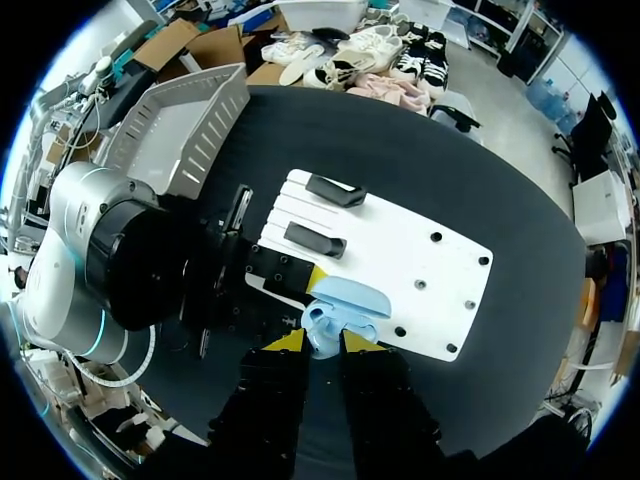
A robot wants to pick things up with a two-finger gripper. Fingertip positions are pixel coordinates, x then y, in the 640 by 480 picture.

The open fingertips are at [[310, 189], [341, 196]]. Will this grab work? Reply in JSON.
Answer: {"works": false, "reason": "too_narrow"}

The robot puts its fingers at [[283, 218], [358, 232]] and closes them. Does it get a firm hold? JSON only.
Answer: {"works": false, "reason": "misses"}

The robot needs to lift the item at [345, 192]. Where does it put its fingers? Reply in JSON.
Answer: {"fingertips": [[329, 213], [342, 180]]}

